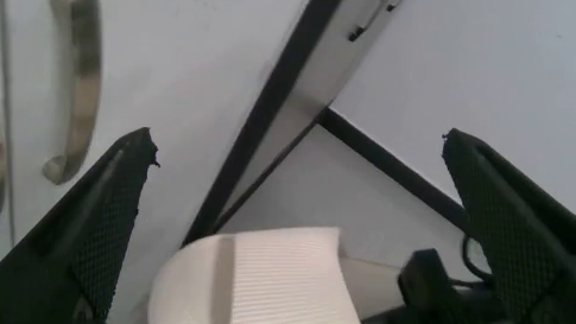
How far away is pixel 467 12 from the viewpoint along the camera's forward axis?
2.608 feet

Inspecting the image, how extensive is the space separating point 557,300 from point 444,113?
2.958 ft

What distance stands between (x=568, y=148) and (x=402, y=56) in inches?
16.03

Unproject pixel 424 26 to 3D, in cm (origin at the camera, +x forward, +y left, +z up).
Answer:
(84.1, -29.3, 29.2)

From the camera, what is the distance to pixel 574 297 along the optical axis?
0.247 feet

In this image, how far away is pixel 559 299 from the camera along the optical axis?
79 mm

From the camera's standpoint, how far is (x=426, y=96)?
923 millimetres

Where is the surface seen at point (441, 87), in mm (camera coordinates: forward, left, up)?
(893, -346, 171)

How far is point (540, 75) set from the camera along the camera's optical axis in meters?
0.803

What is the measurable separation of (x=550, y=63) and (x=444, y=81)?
197mm

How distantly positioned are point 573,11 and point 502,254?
0.838 meters

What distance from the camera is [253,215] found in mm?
862

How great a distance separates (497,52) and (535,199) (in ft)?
2.745

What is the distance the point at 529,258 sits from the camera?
89 millimetres

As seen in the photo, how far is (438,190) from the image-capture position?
3.448 ft

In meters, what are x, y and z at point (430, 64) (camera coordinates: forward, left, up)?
(0.878, -0.317, 0.219)

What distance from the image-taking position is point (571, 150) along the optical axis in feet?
2.801
